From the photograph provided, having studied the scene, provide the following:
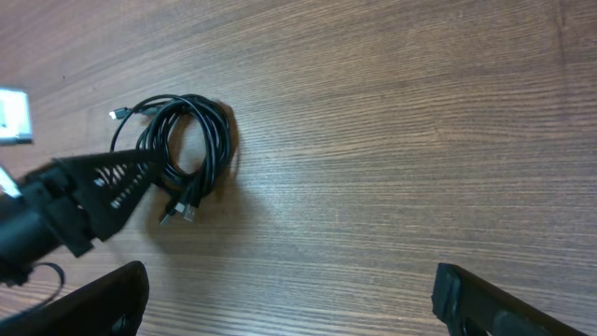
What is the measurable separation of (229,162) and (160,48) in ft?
0.57

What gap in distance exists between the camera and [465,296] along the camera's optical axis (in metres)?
0.08

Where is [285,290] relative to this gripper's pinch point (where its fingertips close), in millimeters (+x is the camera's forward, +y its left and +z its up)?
(153, 8, -67)

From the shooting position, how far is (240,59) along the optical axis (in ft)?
0.98

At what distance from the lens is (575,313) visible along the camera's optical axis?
0.17m

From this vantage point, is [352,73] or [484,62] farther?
[352,73]

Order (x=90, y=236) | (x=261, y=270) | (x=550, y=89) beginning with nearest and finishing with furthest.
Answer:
(x=550, y=89) < (x=90, y=236) < (x=261, y=270)

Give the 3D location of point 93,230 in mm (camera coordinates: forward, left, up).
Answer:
(220, 148, -46)

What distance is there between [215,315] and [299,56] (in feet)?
0.81

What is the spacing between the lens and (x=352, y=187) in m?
0.24

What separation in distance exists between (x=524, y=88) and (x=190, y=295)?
31.9 cm

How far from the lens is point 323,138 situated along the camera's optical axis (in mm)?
253

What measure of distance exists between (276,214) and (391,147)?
4.32 inches

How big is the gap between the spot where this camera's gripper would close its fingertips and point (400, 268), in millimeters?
147

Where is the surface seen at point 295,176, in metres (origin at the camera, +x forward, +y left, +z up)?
(0.259, 0.000, -0.008)

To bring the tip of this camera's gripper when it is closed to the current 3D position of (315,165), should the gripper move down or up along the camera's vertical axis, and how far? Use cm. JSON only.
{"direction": "up", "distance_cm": 3.6}

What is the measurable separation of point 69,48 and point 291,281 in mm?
454

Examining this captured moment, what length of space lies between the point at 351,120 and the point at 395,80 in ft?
0.15

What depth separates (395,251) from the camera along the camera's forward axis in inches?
8.59

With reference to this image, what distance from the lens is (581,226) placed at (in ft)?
0.59

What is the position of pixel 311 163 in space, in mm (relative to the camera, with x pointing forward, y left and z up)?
(254, -13, 3)

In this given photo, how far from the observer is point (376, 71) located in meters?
0.24

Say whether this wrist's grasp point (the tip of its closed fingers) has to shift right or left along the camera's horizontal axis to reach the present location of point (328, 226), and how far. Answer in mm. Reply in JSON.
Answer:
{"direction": "right", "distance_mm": 27}

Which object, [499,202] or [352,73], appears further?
[352,73]

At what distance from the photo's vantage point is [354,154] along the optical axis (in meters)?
0.24

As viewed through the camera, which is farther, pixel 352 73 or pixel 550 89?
pixel 352 73

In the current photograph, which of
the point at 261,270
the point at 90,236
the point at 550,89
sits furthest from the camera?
the point at 261,270
